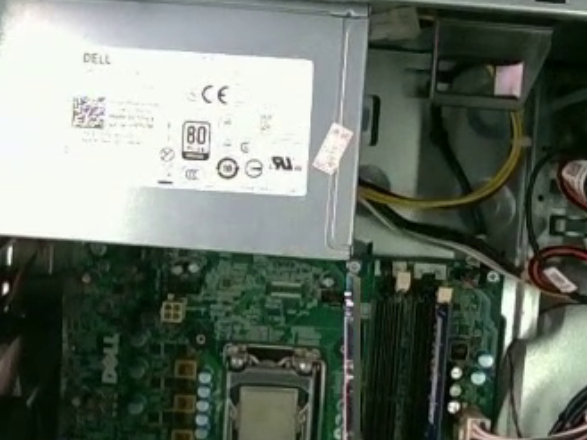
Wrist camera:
Which is nearer to the camera, would you say: pixel column 145, row 339 or pixel column 190, row 170? Pixel column 190, row 170.
distance from camera to pixel column 443, row 209? No need to be exact. 37 cm.
What's the extra depth of pixel column 339, row 348 beyond pixel column 250, row 248? No need to be exact. 14 cm.
What is the distance between pixel column 291, row 200 and pixel column 443, row 209, measured point to point? No need to be exact. 17 cm.
Would you say pixel column 291, row 200 sits under 9 cm away from the camera? No.
What's the distance from my viewpoint to pixel column 125, row 36? No need to be exact. 22 cm.
